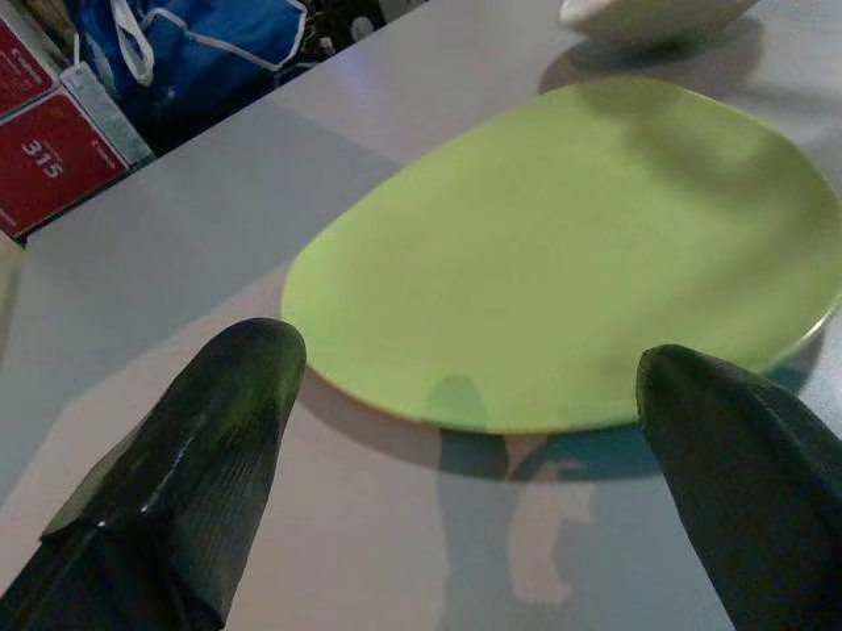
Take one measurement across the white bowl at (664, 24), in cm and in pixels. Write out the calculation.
True size ~ 9.8 cm
Endpoints: (565, 24), (725, 24)
Apparent size = 725 - 565 = 160 px
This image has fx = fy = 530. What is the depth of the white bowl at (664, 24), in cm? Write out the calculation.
Distance = focal length * true size / apparent size = 530 * 9.8 / 160 = 32.5 cm
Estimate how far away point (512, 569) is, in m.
0.147
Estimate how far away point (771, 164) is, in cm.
21.5
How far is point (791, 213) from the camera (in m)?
0.194
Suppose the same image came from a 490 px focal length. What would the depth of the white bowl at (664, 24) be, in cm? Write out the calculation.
Distance = focal length * true size / apparent size = 490 * 9.8 / 160 = 30.0 cm
